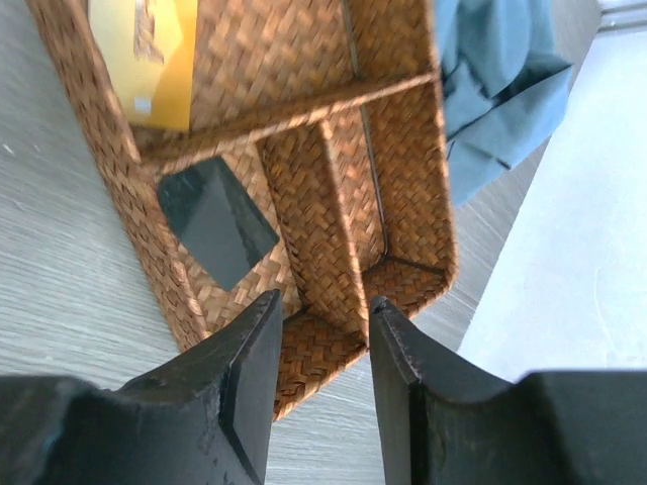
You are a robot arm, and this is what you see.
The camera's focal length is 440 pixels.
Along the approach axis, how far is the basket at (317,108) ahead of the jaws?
11.4 cm
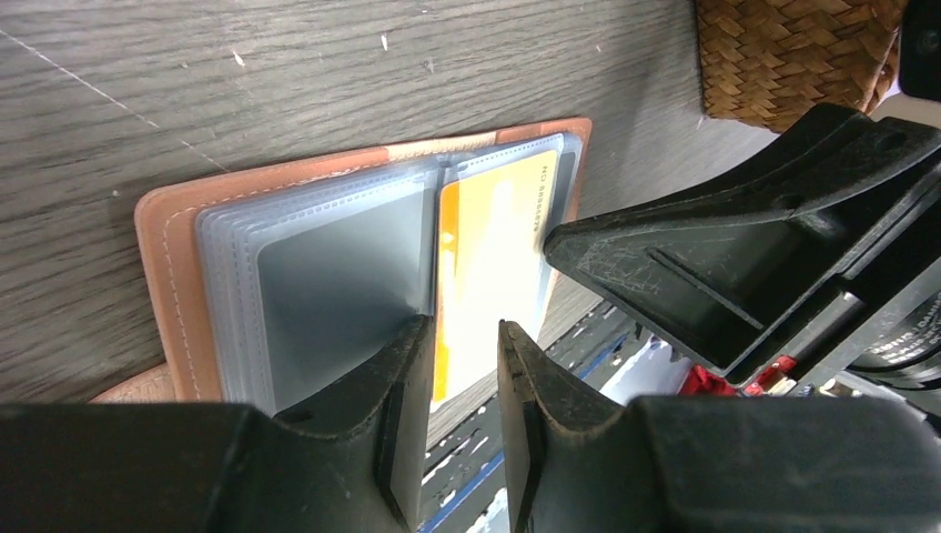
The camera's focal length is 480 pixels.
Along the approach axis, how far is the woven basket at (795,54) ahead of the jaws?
12.6 cm
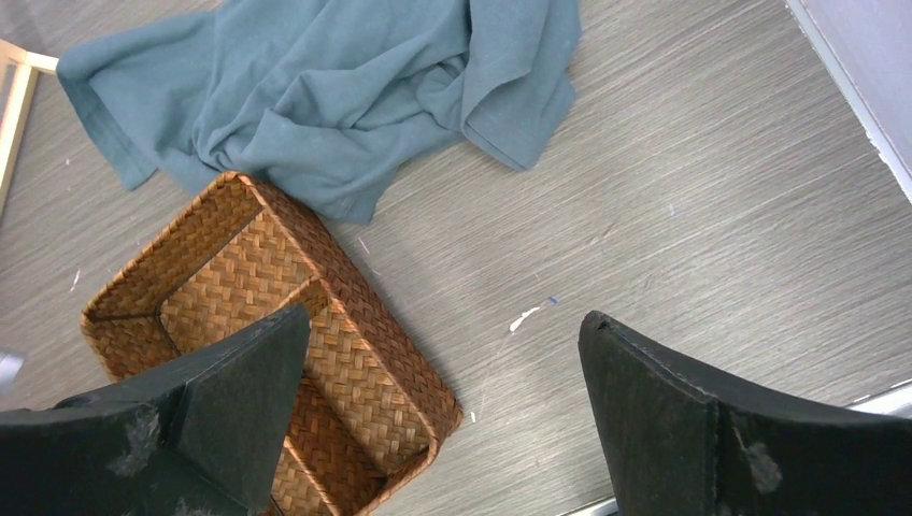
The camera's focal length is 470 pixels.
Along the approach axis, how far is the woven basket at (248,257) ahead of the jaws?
19.6 cm
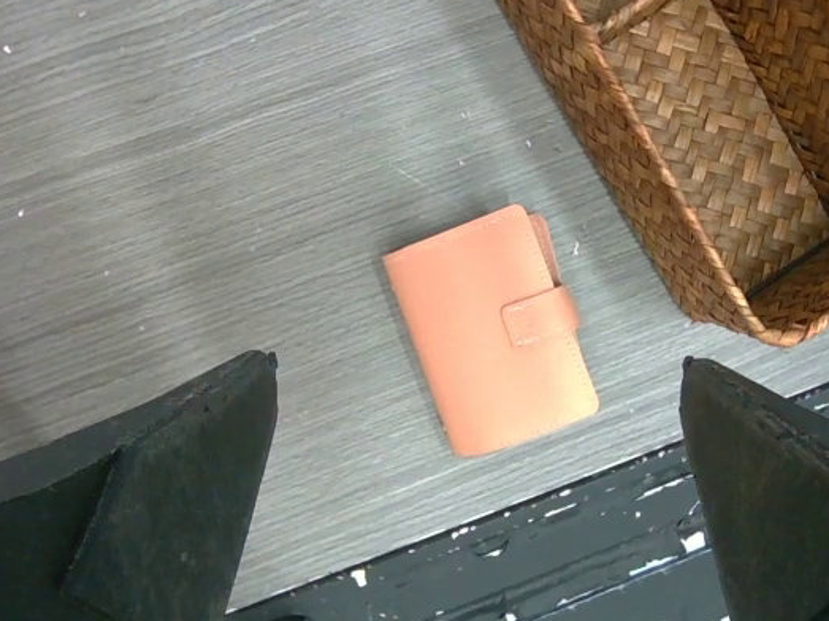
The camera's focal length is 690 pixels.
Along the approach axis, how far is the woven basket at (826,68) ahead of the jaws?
18.2 cm
